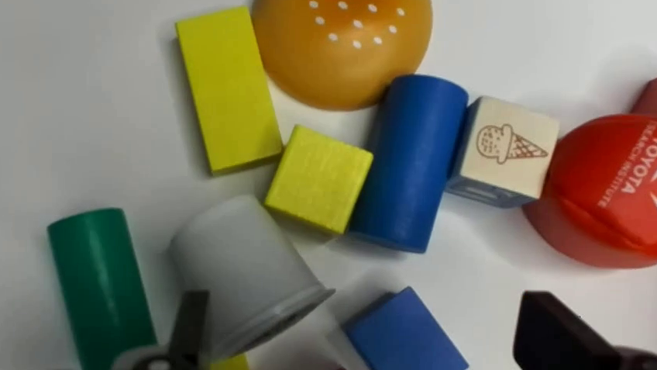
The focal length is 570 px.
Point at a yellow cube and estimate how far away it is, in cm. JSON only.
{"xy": [319, 180], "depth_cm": 21.2}
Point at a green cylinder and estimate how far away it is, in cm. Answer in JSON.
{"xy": [99, 288], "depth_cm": 19.8}
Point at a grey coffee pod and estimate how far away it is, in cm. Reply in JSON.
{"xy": [242, 264], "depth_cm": 18.5}
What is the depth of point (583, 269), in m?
0.237
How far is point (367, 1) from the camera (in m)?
0.217
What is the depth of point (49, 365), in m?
0.228
